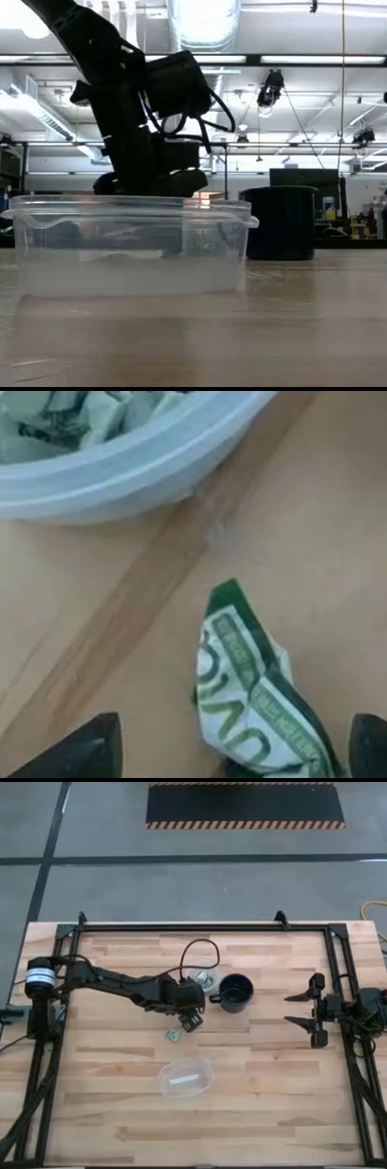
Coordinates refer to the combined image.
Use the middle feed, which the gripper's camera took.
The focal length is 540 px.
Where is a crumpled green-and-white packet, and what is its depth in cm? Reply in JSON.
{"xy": [260, 714], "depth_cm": 11.9}
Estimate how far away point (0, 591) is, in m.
0.135
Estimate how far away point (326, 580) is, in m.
0.129
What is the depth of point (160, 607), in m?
0.132
